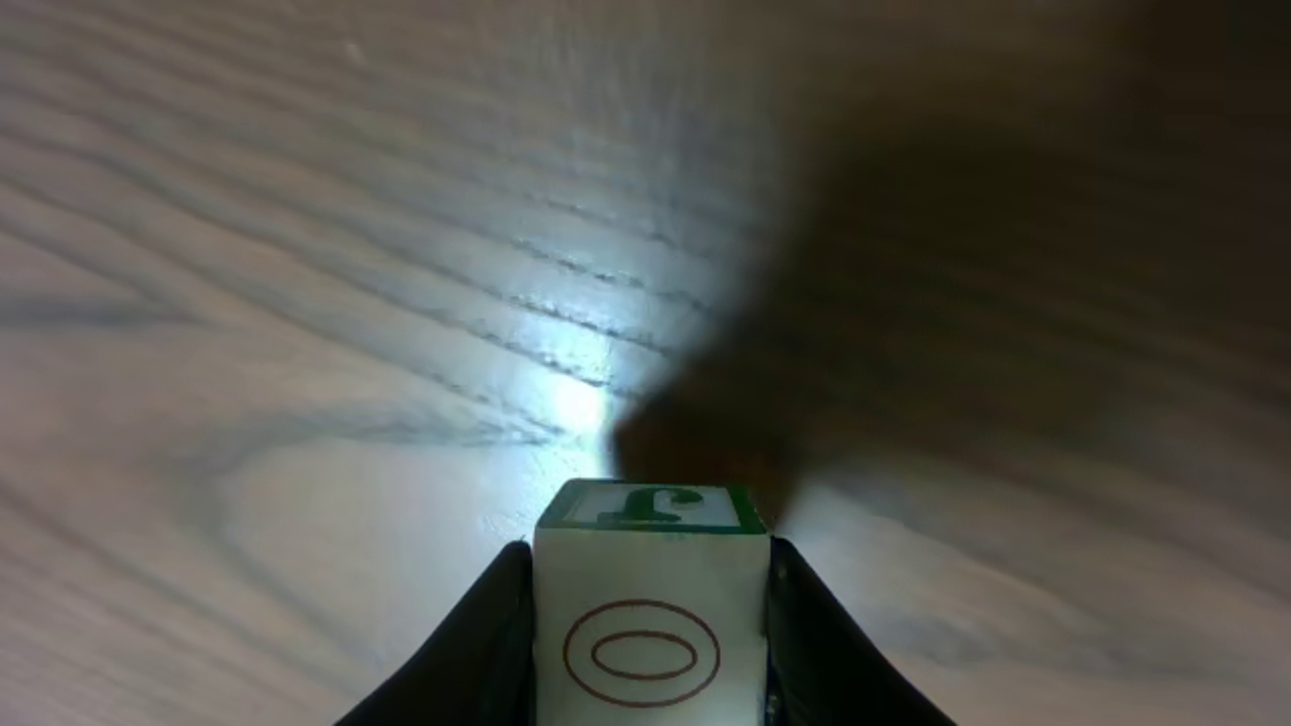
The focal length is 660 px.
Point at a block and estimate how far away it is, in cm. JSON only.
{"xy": [652, 551], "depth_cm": 8.0}
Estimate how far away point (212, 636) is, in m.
0.158
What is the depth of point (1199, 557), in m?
0.098
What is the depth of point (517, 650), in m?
0.077
